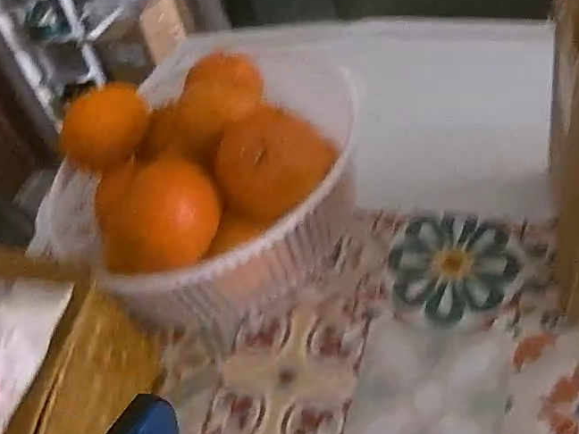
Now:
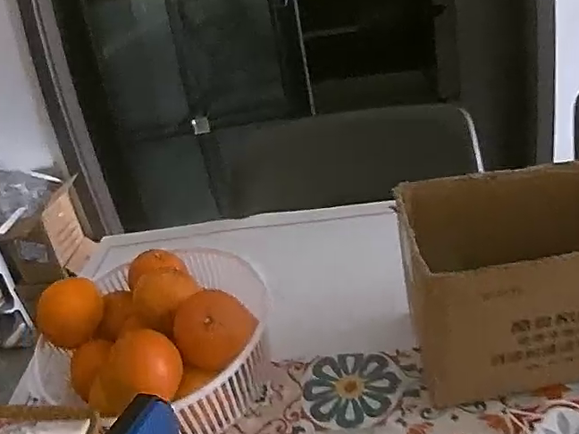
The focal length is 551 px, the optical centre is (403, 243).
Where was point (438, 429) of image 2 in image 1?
[561, 349]
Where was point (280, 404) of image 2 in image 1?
[353, 274]
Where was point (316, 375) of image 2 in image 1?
[410, 239]
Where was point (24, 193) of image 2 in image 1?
out of view
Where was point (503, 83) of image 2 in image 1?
out of view
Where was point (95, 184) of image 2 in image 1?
out of view
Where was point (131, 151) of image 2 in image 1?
out of view
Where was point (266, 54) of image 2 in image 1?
out of view
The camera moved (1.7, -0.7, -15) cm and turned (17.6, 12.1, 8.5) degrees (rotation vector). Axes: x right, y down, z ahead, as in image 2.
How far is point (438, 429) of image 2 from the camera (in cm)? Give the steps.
Match in image 1: (561, 349)
Lens distortion: too large to triangulate
Depth by eye ≈ 45.8 cm
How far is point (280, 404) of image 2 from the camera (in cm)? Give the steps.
Match in image 1: (353, 274)
Lens distortion: too large to triangulate
Depth by eye ≈ 49.4 cm
